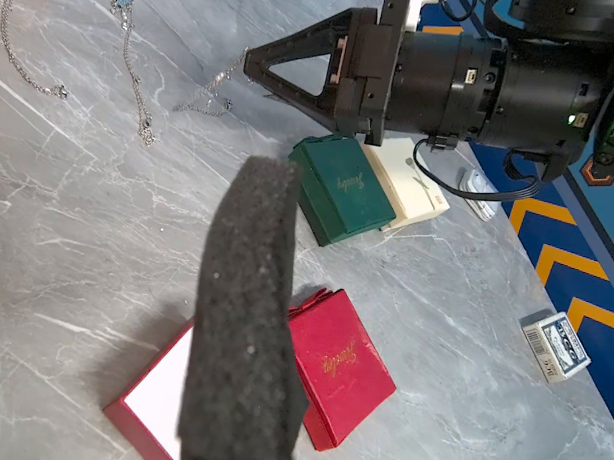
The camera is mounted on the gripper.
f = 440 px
Of the spot at column 415, row 342 and the spot at column 515, row 382, which has the smaller depth?
spot at column 415, row 342
Who's farther from the camera here, the spot at column 34, row 118 or the spot at column 562, row 364?
spot at column 562, row 364
Depth reading at the spot at column 545, row 177? (Unit: centimeters) A rough figure will do. Just the number.
30
